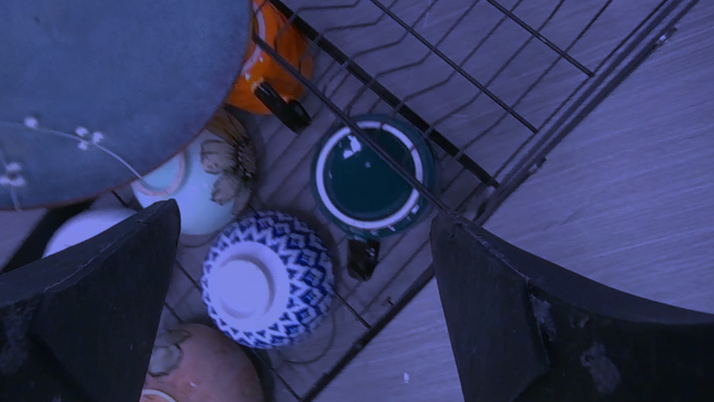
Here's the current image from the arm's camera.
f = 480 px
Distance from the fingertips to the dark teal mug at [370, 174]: 16.0 cm.
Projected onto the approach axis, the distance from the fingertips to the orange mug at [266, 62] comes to 18.8 cm.
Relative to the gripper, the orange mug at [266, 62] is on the left.
